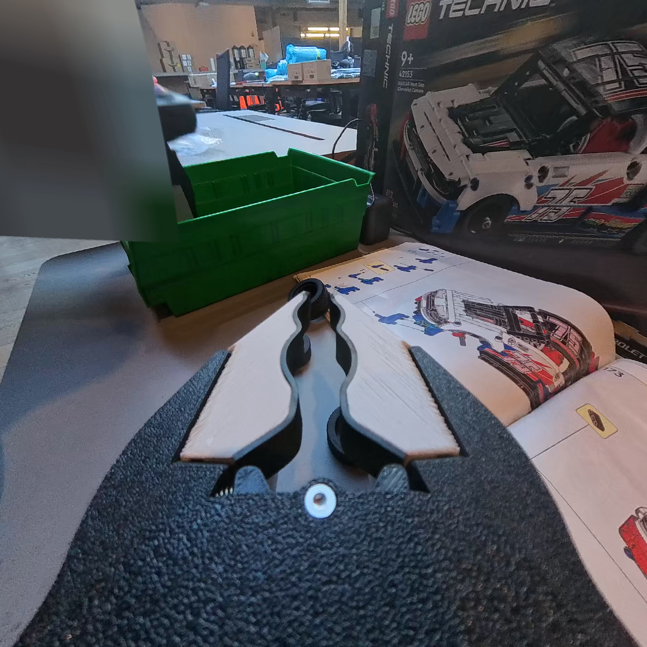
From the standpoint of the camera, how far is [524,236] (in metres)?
0.291

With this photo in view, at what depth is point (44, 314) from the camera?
32.2 centimetres

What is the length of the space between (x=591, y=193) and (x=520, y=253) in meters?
0.075

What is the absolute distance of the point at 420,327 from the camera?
0.240 m

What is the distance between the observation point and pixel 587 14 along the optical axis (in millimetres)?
200

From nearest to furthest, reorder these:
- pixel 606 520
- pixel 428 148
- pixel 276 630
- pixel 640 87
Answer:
pixel 276 630 < pixel 606 520 < pixel 640 87 < pixel 428 148

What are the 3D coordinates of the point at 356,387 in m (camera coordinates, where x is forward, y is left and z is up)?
(0.081, -0.010, -0.019)

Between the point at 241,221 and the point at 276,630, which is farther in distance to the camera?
the point at 241,221

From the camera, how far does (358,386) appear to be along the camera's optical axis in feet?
0.268

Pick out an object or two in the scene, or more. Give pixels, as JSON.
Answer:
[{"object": "black tyre", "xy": [312, 296]}]

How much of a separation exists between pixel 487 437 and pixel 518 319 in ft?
0.678

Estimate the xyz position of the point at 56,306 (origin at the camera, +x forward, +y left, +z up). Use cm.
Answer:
(33.5, 32.2, 2.1)

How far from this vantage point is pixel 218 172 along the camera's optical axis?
0.423 m

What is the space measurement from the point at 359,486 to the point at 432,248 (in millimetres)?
319

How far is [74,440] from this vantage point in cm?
20.9

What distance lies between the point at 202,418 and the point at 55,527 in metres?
0.191

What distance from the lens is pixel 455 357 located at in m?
0.207

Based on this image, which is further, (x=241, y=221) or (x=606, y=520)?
(x=241, y=221)
